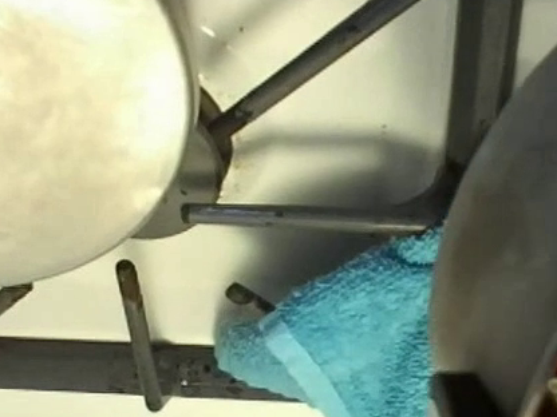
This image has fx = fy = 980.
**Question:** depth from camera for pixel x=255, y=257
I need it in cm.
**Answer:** Roughly 39.0 centimetres.

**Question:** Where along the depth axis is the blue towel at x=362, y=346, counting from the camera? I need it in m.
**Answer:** Roughly 0.342 metres.

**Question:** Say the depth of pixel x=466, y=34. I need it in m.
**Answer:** That's 0.312 metres.

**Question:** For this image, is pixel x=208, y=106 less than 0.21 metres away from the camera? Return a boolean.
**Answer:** False

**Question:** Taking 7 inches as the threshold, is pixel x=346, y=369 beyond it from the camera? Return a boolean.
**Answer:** True

